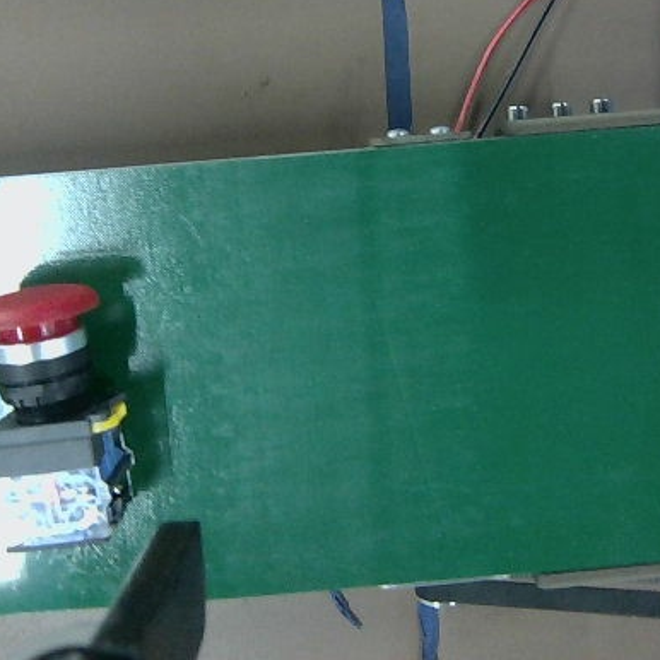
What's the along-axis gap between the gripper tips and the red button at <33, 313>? 8.7 centimetres
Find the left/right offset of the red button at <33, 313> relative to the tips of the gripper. 11.9 centimetres left
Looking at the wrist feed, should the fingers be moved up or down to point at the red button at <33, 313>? up
